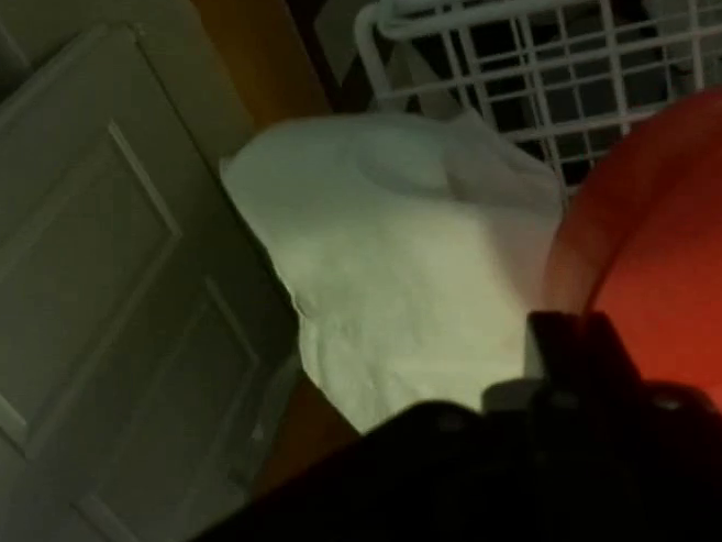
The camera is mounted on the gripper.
<question>What is the distance between the camera and the surface at x=362, y=146? Use cm. Reply in plain English.</question>
<answer>I'd say 26cm.</answer>
<question>hey which is further back, the surface at x=17, y=341 or the surface at x=177, y=172
Reply in plain English.</question>
<answer>The surface at x=177, y=172 is further.</answer>
<question>Which of the two, the surface at x=541, y=330 or the surface at x=52, y=256, is further from the camera? Reply in plain English.</question>
<answer>The surface at x=52, y=256 is further away.</answer>
